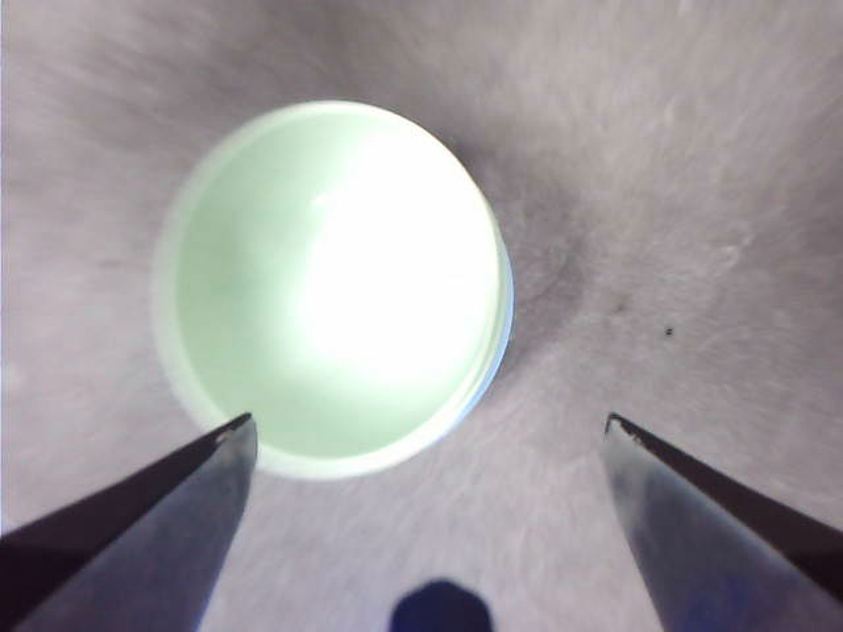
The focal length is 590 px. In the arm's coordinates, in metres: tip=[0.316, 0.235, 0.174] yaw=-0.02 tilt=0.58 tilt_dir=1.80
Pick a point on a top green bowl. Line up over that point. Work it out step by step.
Top green bowl: at (335, 282)
Going straight down, the gripper lands at: (480, 429)
Error right in the image: about -0.069 m
Error up in the image: about 0.070 m
Image right, in the arm's axes = (cos(yaw), sin(yaw)) = (cos(-0.02), sin(-0.02)) = (1.000, -0.020)
Image up, in the arm's axes = (-sin(yaw), cos(yaw)) = (0.020, 1.000)
Move = error right * image right + error up * image up = -0.069 * (1.000, -0.020) + 0.070 * (0.020, 1.000) = (-0.068, 0.071) m
Goal = tip + move = (0.316, 0.235) + (-0.068, 0.071) = (0.248, 0.306) m
Length of the move = sqrt((-0.068)^2 + 0.071^2) = 0.098 m
Lined up already (within 0.02 m)? 0.098 >= 0.02, so no
